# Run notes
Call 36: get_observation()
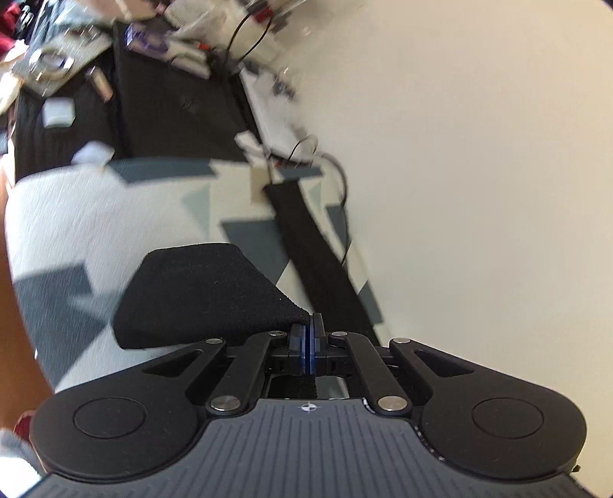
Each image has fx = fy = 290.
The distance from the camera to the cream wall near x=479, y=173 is 49.5 cm.
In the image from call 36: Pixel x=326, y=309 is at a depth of 42.9 cm.
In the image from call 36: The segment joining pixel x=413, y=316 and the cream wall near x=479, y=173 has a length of 35.2 cm.
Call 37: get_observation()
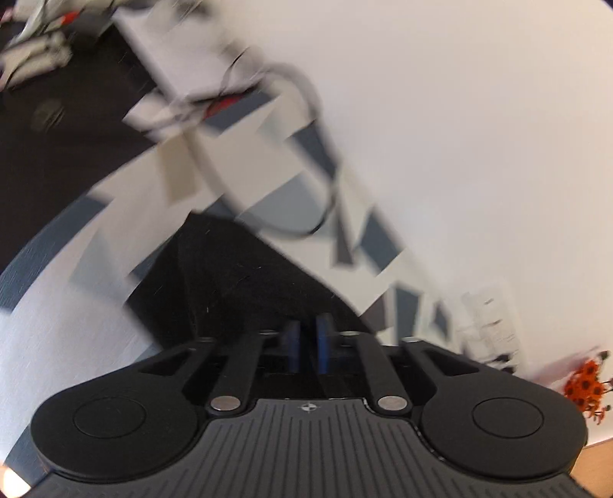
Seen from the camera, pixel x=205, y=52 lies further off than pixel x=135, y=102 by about 8.9 cm.
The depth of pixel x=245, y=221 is 30.7 cm.
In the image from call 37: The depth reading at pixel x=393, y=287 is 47.3 cm.
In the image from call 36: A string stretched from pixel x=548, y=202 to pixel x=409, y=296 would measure 38.8 cm.
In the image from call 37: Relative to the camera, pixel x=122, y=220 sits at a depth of 21.1 cm.
